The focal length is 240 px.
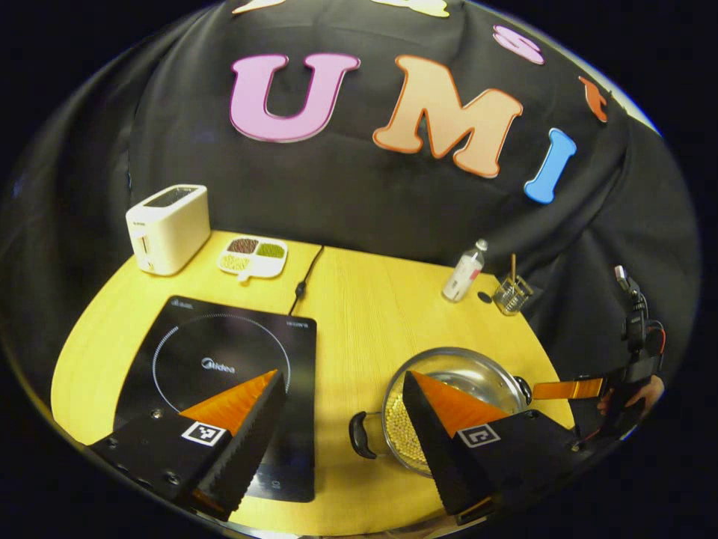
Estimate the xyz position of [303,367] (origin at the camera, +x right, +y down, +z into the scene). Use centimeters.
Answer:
(-7.8, 15.8, 30.9)

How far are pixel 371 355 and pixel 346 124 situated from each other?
1.751ft

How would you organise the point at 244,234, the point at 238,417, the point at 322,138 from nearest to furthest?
the point at 238,417 < the point at 322,138 < the point at 244,234

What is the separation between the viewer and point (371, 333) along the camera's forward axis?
445 mm

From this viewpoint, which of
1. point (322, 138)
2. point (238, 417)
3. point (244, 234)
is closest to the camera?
point (238, 417)

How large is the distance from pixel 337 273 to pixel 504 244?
1.719 feet

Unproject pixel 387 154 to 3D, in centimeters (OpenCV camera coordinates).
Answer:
(6.7, -29.5, 48.3)

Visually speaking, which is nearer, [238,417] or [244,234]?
[238,417]

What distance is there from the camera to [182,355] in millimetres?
247

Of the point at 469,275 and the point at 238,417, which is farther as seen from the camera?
the point at 469,275

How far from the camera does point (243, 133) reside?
439mm

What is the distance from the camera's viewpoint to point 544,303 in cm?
70.0

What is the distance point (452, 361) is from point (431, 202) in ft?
1.40

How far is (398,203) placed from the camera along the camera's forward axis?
1.866ft

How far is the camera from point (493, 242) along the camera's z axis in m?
0.65

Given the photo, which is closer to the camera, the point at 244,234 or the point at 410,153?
the point at 410,153

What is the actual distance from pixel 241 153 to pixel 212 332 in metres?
0.47

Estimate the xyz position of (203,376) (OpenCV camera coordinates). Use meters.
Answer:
(-0.203, 0.160, 0.235)

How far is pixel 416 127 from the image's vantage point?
428 mm

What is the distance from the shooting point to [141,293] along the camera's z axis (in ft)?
1.12

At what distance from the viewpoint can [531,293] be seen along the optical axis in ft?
1.82

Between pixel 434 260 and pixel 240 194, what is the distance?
1.945 feet

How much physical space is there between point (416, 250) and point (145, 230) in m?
0.68
